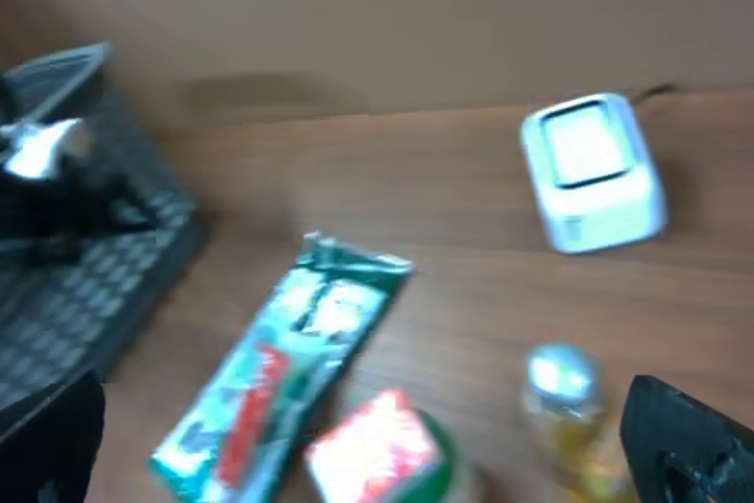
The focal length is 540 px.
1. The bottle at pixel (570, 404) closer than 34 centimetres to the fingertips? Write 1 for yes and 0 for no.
1
